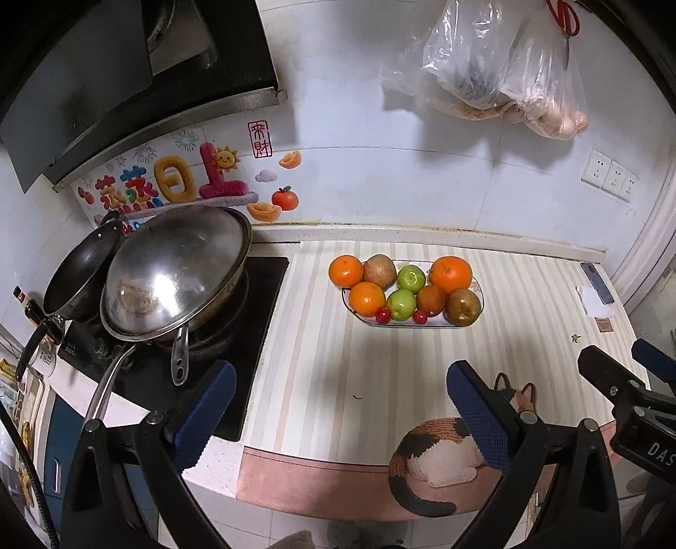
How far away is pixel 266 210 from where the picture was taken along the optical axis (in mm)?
566

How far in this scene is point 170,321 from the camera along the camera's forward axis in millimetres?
288

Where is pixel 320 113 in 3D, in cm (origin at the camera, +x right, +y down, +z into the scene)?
(-3.4, -30.8, 38.5)

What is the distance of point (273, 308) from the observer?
489 mm

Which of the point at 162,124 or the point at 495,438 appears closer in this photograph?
the point at 495,438

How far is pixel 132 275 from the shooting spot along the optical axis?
0.966ft

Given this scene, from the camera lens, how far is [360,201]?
530mm

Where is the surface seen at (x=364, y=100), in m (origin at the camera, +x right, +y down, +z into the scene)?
(0.043, -0.318, 0.359)

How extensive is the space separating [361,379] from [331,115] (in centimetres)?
45.5

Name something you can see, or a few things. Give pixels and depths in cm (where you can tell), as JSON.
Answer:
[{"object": "white oval plate", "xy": [440, 324], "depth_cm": 43.5}, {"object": "black pan", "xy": [80, 279]}]

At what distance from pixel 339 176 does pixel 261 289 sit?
0.280m

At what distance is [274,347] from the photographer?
1.424 ft

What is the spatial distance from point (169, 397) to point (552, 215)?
92.6cm

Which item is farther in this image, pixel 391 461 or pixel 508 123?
pixel 508 123

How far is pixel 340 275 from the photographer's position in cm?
44.6

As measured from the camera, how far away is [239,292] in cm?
43.0

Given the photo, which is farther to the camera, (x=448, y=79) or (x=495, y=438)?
(x=448, y=79)

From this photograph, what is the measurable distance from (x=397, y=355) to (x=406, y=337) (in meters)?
0.040
